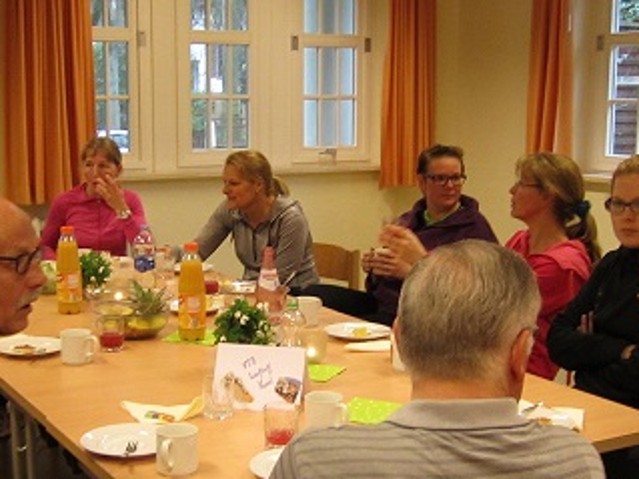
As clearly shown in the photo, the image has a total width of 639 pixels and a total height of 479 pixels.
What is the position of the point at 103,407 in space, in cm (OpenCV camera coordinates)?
(-53, 41, 257)

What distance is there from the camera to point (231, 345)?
2.66 m

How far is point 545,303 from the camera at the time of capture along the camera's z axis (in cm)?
355

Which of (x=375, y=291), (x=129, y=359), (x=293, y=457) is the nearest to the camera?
(x=293, y=457)

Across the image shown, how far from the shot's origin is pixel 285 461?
140 cm

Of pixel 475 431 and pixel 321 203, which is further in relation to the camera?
pixel 321 203

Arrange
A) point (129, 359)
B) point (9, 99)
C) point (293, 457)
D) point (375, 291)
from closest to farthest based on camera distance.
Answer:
point (293, 457), point (129, 359), point (375, 291), point (9, 99)

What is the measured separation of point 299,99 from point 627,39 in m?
2.11

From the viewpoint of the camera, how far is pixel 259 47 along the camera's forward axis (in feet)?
22.7

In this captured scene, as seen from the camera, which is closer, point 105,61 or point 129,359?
point 129,359

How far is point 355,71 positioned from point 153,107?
1577 mm

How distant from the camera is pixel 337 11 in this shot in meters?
7.28

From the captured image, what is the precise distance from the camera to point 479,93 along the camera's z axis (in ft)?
24.5

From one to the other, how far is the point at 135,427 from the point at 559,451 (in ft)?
3.95

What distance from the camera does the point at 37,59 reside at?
19.3 ft

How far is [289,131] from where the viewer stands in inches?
280

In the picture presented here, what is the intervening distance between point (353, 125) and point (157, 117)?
1.53 m

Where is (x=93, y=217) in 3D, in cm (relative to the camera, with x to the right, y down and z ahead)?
(-110, -11, 512)

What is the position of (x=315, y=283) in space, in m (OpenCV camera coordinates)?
(-0.02, 0.20, 4.77)

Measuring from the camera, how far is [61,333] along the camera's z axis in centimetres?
322

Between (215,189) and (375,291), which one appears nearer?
(375,291)

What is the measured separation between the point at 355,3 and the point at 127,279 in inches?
150

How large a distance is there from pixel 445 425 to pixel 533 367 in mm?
2201
